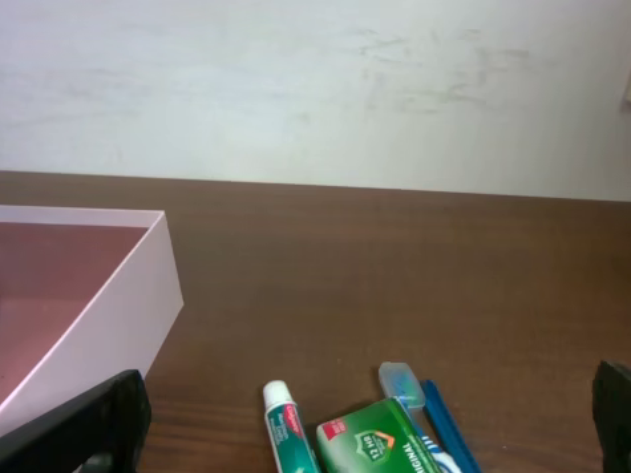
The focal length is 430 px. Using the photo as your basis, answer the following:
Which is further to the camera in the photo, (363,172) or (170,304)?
(363,172)

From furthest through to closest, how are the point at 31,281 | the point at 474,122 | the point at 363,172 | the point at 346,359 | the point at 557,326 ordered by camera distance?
the point at 363,172 > the point at 474,122 > the point at 31,281 > the point at 557,326 > the point at 346,359

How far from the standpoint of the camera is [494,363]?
0.328 meters

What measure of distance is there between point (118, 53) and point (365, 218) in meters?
0.381

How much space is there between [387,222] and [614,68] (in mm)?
347

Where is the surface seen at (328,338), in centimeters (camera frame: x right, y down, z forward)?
(1.2, 8.4, 35.8)

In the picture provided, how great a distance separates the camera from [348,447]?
0.238m

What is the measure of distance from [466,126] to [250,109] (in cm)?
29.4

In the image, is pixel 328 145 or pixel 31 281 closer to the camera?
pixel 31 281

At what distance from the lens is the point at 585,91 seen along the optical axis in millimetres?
524

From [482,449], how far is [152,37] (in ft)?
1.890

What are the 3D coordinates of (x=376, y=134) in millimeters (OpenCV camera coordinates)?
(85, -140, 588)

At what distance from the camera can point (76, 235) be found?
0.362 m

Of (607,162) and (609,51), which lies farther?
(607,162)

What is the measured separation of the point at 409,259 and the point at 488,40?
292mm

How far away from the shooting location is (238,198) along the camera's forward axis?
23.52 inches

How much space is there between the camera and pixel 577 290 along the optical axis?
1.338 feet

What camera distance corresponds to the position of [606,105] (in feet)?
1.740

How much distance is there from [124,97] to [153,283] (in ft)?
1.235

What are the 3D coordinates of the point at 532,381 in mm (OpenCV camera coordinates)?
(163, 110, 310)

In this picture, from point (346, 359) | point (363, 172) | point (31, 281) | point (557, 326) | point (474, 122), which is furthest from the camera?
point (363, 172)

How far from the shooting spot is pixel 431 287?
416 millimetres

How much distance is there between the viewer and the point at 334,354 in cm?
34.1
